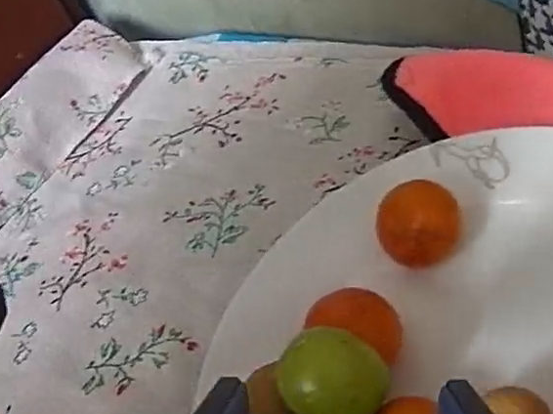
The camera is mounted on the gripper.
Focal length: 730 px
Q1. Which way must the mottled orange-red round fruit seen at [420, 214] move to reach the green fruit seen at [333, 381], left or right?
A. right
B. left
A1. B

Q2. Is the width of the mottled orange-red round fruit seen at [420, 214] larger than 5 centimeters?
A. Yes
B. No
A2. B

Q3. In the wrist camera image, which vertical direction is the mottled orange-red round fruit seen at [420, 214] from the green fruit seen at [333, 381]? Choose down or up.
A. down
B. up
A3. B

